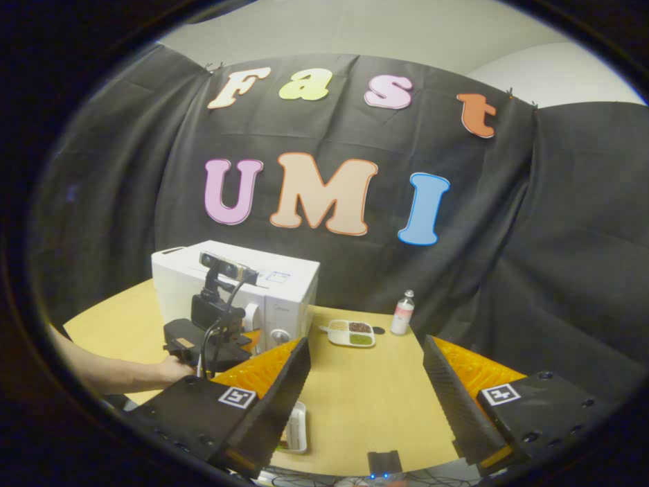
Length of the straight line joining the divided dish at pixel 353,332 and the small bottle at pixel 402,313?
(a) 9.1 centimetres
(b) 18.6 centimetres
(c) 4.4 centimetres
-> b
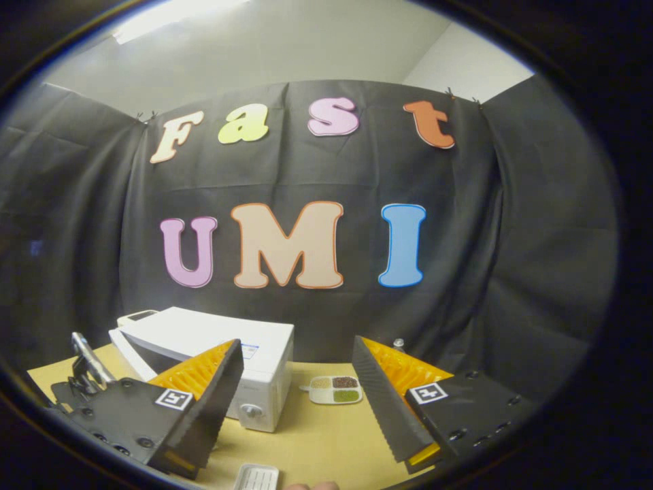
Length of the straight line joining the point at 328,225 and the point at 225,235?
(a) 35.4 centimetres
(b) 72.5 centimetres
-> a
